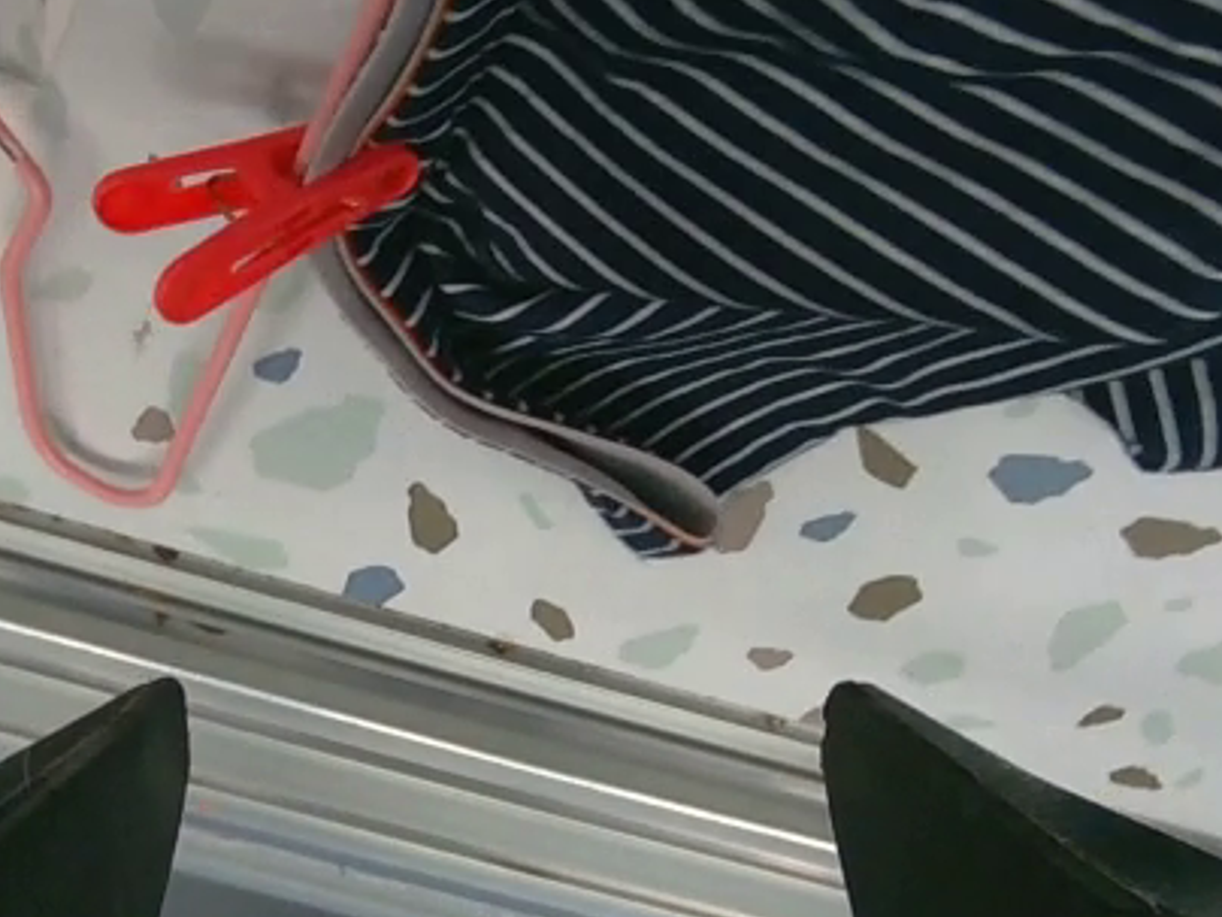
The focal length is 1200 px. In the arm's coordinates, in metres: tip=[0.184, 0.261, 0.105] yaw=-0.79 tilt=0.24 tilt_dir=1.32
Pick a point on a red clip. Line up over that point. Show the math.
Red clip: pixel (243, 180)
Spot straight below the gripper: (563, 397)
Offset right in the image ≈ -0.047 m
Offset up in the image ≈ 0.042 m
Image right, in the arm's axes = (cos(yaw), sin(yaw)) = (cos(-0.79), sin(-0.79)) = (0.704, -0.710)
Image up, in the arm's axes = (-sin(yaw), cos(yaw)) = (0.710, 0.704)
Move = offset right × image right + offset up × image up = -0.047 × (0.704, -0.710) + 0.042 × (0.710, 0.704) = (-0.003, 0.063) m
Goal = tip + move = (0.184, 0.261) + (-0.003, 0.063) = (0.181, 0.324) m
Length of the move = √((-0.003)² + 0.063²) = 0.063 m
Lined up before moving (within 0.02 m)? 0.063 ≥ 0.02, so no
